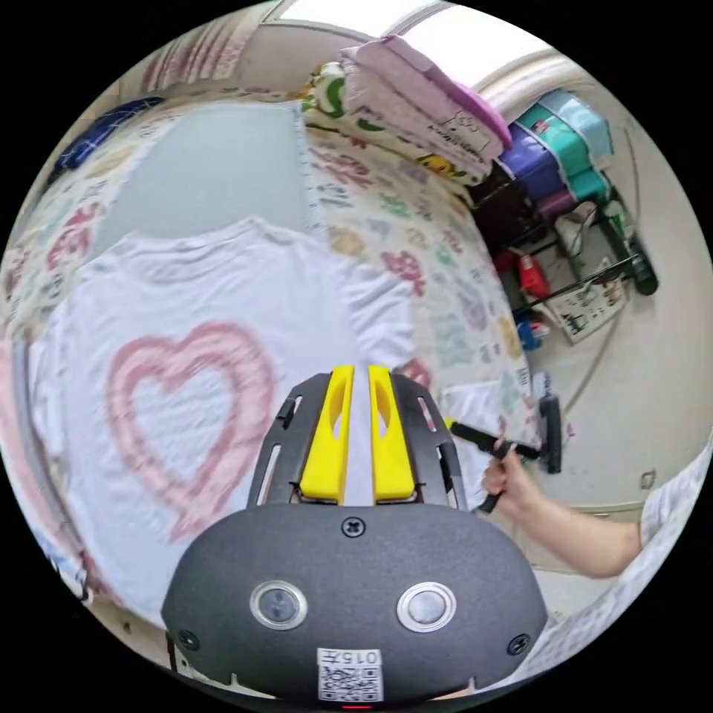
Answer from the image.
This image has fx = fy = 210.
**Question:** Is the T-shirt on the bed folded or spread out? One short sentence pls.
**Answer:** It's spread out on the bed.

**Question:** The white short sleeve shirt seen at x=185, y=313 from the point seen at x=445, y=298, distance? Reply in plain English.
**Answer:** Looks like 0.656 m.

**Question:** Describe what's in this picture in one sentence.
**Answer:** A gripper with yellow jaws is held over a bed where a white T-shirt with a pink heart is laid out, with stacked bedding and a cluttered rack nearby and a person's hand on a black handle at the right.

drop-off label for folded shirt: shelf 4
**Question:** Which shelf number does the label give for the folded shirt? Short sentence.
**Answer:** The folded shirt goes on shelf 4.

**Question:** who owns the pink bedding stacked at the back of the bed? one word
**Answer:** Unknown

